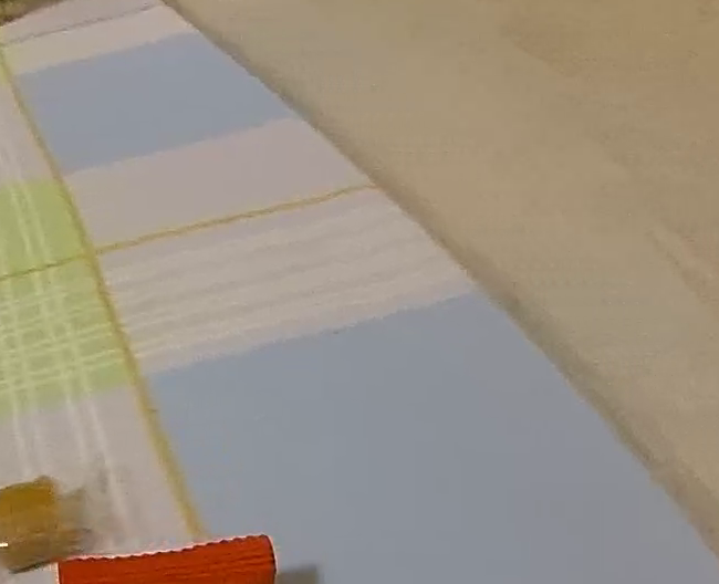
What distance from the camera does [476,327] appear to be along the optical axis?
0.888ft

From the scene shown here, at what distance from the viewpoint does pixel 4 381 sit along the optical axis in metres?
0.249

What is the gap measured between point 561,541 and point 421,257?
0.415 ft

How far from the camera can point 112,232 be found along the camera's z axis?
0.317 metres

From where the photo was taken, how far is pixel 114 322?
0.273 metres

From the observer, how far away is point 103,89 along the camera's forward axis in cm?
43.4

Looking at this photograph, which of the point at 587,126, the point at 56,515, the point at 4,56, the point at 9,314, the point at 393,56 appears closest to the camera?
the point at 56,515

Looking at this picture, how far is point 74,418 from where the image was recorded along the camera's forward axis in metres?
0.236

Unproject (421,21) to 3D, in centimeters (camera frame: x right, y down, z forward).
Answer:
(2.5, -9.6, 28.3)

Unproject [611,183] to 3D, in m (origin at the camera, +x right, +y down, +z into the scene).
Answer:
(0.069, -0.031, 0.220)

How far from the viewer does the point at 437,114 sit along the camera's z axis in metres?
0.294

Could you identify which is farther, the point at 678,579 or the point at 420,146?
the point at 420,146

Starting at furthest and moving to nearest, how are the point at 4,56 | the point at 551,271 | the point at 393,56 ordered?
the point at 4,56 > the point at 393,56 > the point at 551,271

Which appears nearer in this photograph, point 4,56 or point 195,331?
point 195,331

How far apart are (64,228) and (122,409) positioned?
11.2cm

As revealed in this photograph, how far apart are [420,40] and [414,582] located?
0.186 metres

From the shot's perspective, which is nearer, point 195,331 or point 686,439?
point 686,439

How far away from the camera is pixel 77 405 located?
241 mm

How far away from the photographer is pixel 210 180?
0.347m

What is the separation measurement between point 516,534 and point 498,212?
0.113 m

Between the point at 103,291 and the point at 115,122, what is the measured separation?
5.64 inches

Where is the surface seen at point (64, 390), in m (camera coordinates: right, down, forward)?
(-0.092, 0.030, 0.246)
